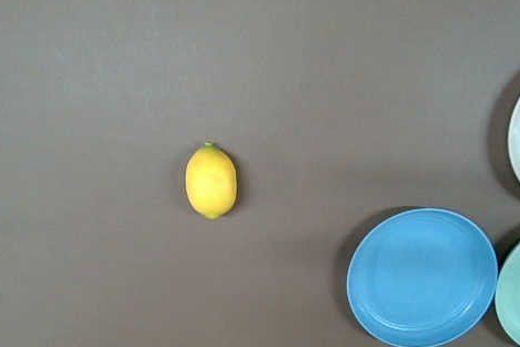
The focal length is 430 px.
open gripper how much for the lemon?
About 0.059 meters.
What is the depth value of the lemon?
About 0.506 meters.
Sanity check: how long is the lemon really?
About 0.092 meters.
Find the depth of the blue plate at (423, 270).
About 0.579 meters.
